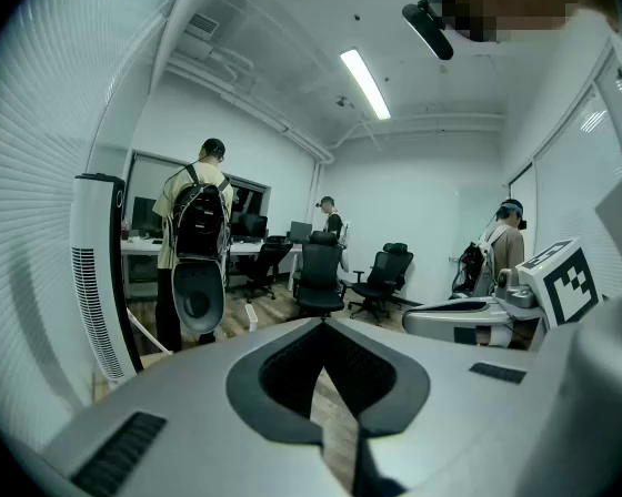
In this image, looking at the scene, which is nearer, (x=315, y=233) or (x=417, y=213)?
(x=315, y=233)

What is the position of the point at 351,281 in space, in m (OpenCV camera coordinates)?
(0.854, 0.707, 3.484)

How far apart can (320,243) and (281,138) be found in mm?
2238

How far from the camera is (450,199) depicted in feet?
7.446

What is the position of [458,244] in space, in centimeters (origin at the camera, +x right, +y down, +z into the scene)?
(244.4, -2.1, 221.4)

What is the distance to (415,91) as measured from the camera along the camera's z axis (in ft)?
5.690

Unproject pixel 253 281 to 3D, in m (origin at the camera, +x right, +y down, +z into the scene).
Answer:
(-0.881, 0.510, 2.537)

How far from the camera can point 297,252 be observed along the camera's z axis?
112.99 inches

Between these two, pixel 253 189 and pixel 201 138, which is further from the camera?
pixel 253 189

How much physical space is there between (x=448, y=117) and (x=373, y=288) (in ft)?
10.576

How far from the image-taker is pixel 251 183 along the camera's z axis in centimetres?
279.4

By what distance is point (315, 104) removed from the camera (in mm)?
2561

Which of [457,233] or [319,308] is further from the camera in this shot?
[457,233]

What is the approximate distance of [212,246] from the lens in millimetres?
1010

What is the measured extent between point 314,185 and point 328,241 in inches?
84.30

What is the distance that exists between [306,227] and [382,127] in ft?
8.918

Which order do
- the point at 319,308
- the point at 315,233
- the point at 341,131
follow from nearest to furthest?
the point at 319,308
the point at 315,233
the point at 341,131

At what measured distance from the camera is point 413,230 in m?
2.710

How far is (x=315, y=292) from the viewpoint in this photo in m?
1.951

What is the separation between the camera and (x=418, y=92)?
5.710 ft

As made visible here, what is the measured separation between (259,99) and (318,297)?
9.531 ft

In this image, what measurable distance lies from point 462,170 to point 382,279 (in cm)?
242.2

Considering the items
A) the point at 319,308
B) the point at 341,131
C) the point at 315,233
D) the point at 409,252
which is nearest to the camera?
the point at 319,308
